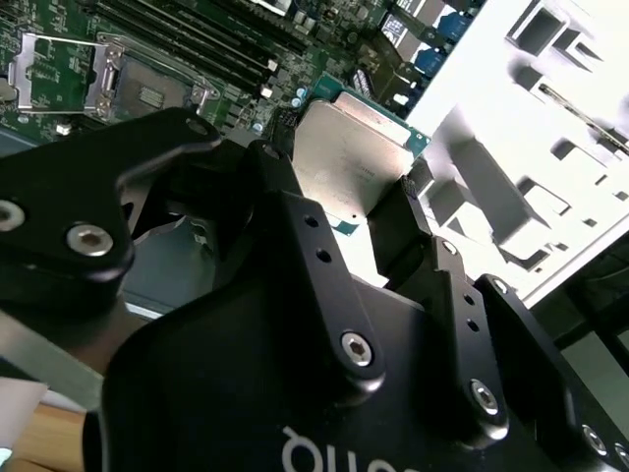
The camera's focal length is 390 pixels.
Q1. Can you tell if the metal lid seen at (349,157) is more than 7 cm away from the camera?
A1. Yes.

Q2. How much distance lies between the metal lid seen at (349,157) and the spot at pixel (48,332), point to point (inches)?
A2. 4.4 in.

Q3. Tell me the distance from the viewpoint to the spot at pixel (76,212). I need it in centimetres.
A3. 6.6 cm.

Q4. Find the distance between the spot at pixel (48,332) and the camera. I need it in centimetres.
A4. 6.0 cm.

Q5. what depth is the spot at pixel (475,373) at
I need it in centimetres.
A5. 7.9 cm.

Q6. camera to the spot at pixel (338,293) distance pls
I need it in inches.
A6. 3.0 in.

